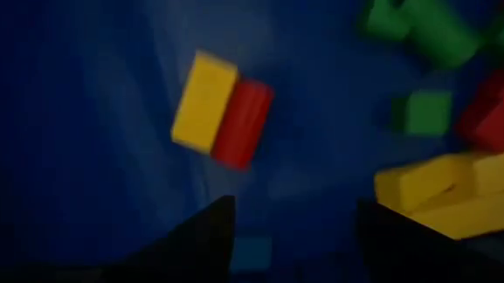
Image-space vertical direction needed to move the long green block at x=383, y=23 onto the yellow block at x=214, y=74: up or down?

down

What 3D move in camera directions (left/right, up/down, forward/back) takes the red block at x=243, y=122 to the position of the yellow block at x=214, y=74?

left by 0.018 m, then up by 0.031 m, then back by 0.008 m

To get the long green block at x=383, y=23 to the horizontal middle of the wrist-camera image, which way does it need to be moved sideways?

left

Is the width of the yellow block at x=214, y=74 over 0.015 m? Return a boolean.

true

